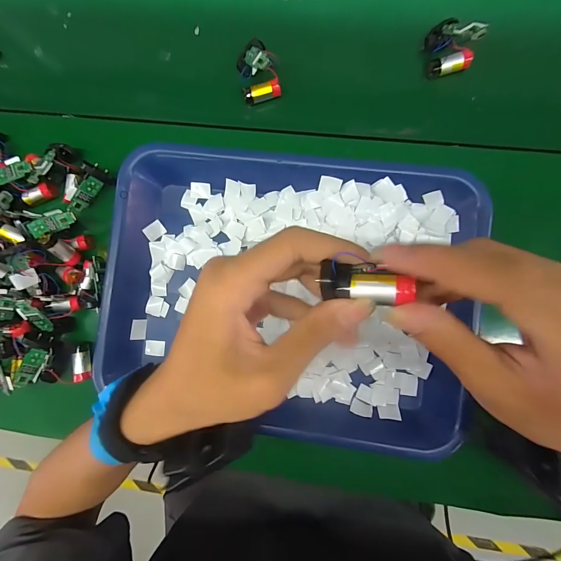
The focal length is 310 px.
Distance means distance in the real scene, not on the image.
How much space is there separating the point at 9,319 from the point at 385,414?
36.9 cm

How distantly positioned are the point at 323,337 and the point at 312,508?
0.846ft

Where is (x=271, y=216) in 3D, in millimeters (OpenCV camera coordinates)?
(-9, -63, 302)

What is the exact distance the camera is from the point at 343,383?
295mm

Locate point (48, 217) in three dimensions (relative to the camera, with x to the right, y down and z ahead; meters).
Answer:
(-0.217, -0.059, 0.288)

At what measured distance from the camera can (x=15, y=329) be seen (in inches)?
11.71

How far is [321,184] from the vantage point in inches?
11.25

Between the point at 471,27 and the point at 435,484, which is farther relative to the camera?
the point at 435,484

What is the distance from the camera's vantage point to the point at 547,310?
0.10m

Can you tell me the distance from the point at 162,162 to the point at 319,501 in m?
0.38

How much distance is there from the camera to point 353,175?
0.914 ft

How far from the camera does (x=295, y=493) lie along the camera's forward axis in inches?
12.72

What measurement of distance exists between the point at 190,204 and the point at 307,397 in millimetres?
225

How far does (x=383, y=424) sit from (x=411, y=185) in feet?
0.72

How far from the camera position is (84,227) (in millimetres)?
347

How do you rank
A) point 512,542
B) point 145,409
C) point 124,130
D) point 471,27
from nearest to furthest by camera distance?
point 145,409 → point 471,27 → point 124,130 → point 512,542

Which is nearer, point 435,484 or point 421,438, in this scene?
point 421,438

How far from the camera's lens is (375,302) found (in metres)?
0.14

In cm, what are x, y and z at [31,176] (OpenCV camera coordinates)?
(-24.3, -10.1, 29.9)

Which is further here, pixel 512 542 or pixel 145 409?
pixel 512 542

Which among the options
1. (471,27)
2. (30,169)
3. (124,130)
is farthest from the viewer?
(124,130)

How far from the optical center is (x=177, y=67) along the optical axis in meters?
0.33

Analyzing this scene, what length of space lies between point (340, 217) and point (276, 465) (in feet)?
0.91
